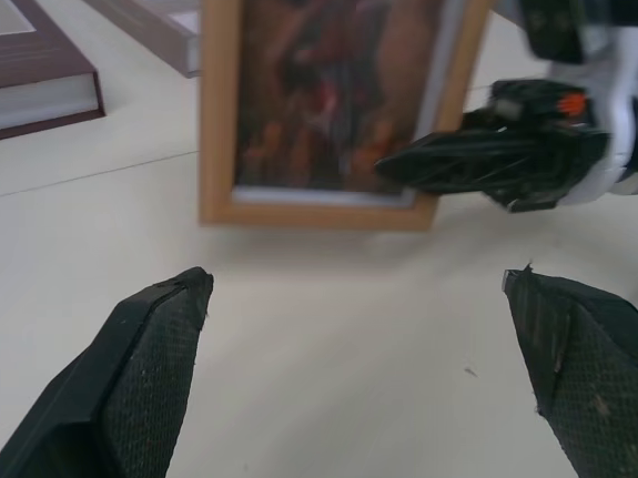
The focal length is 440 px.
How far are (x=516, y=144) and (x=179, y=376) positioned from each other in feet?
0.582

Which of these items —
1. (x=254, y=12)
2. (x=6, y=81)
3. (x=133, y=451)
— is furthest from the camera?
(x=6, y=81)

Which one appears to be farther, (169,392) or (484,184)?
(484,184)

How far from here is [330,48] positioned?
18.9 cm

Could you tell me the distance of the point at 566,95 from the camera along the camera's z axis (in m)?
0.196

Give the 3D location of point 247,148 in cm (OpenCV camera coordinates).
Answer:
(-3.3, -4.3, 20.5)

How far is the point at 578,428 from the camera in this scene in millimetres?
74

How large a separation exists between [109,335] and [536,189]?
7.80 inches

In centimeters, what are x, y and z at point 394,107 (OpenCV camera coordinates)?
(3.5, -6.2, 20.6)

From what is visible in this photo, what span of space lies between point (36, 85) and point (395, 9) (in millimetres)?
251

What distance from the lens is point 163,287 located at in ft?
0.286

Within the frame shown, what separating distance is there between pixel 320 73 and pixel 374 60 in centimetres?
2.5

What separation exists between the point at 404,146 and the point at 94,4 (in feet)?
1.388

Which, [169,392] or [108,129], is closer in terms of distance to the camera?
[169,392]

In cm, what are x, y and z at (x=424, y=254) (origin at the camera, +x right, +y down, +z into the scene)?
(6.8, 1.0, 28.3)

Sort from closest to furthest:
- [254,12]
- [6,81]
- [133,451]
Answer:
[133,451]
[254,12]
[6,81]

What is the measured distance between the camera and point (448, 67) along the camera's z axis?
19.9 cm

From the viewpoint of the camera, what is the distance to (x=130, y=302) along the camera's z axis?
3.04 inches

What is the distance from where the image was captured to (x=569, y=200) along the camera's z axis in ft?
0.726

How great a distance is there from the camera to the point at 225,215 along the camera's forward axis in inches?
8.48

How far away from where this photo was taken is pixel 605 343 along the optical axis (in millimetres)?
67

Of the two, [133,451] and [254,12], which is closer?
[133,451]
